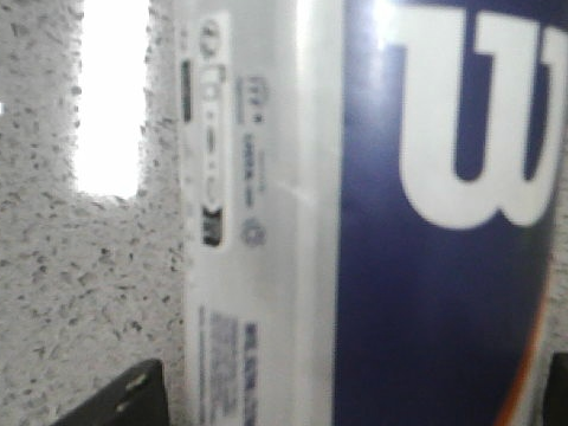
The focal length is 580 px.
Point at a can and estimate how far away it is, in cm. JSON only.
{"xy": [373, 116], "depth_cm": 7.5}
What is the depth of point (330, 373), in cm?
8.3
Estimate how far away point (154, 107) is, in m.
0.148
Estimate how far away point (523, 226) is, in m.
0.086
